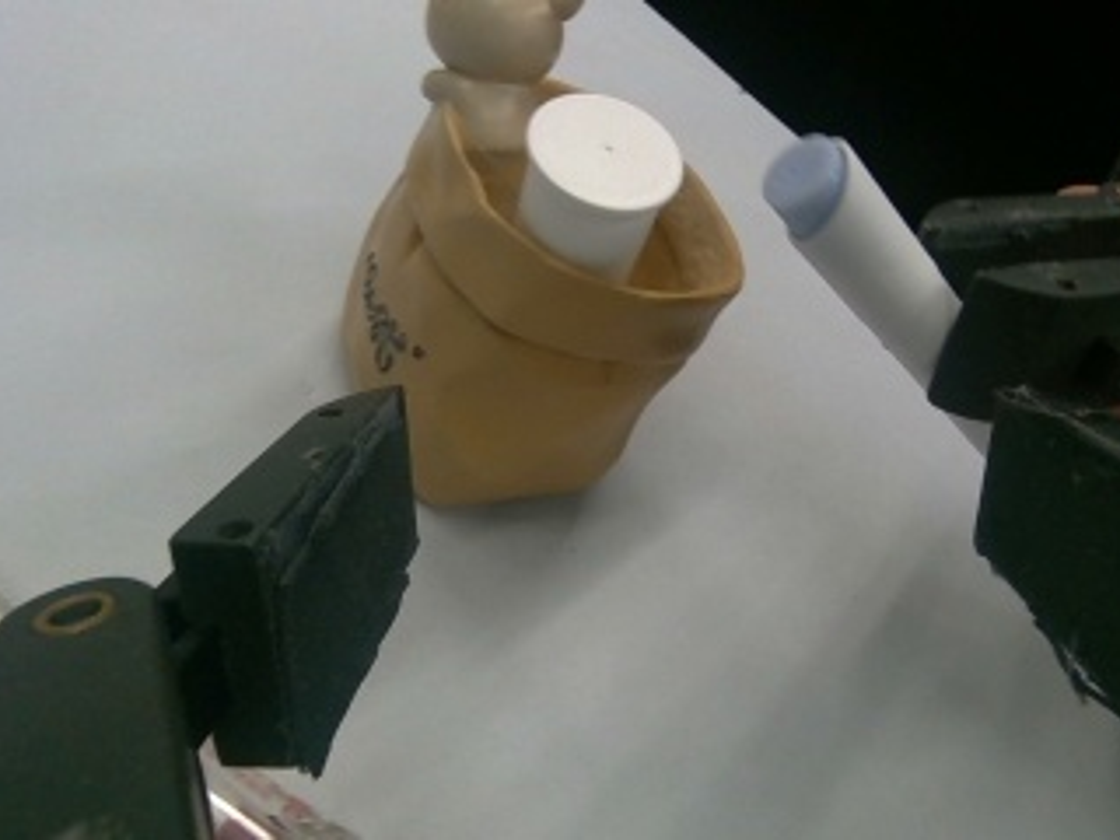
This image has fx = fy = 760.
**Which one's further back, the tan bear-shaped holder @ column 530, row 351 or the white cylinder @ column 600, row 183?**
The tan bear-shaped holder.

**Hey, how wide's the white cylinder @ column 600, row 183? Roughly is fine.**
0.02 m.

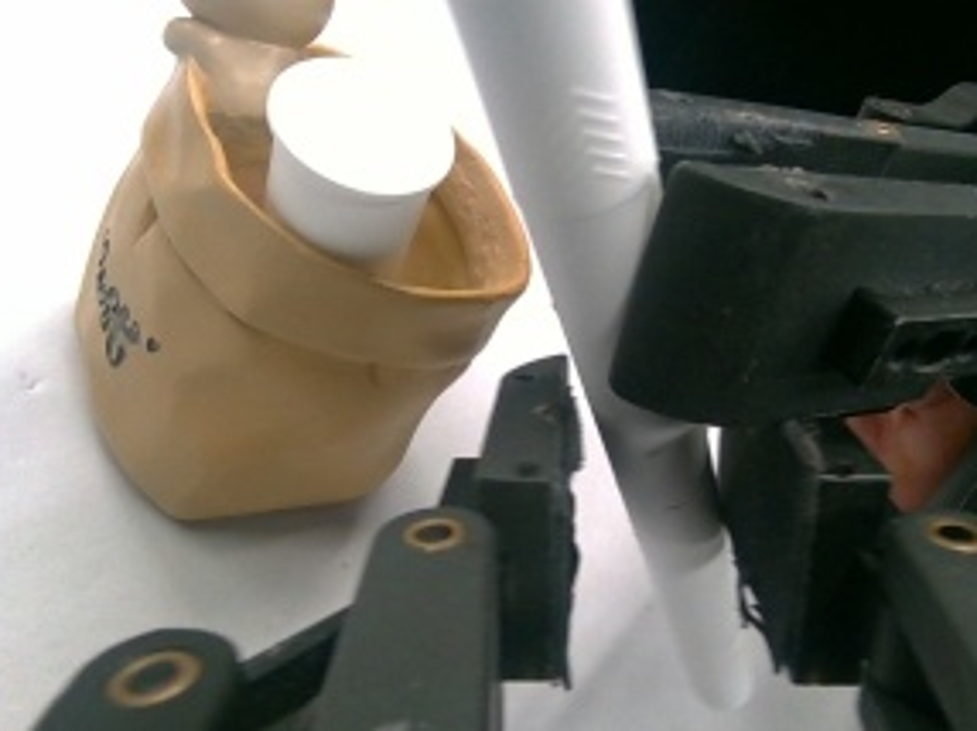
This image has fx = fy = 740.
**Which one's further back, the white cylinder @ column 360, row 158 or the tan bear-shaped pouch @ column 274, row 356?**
The tan bear-shaped pouch.

